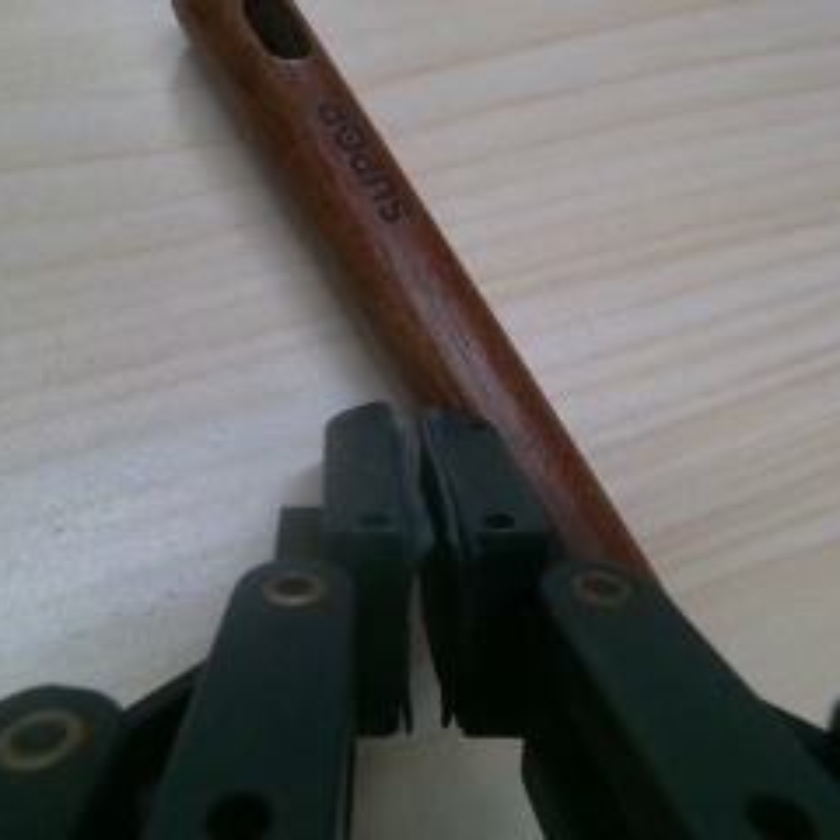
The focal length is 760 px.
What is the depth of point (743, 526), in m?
0.12
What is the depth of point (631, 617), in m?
0.06
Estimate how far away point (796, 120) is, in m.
0.15
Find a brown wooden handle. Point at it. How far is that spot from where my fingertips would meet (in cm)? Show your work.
Where the fingertips would meet: at (397, 470), depth ≈ 11.4 cm
Brown wooden handle: at (418, 302), depth ≈ 9.2 cm
Forward = object depth - fingertip depth = 9.2 - 11.4 = -2.2 cm
Right of the fingertips ≈ 0.1 cm
Down from the fingertips ≈ -2.2 cm
Distance = √(forward² + right² + down²) = √((-2.2)² + 0.1² + (-2.2)²) = 3.1 cm
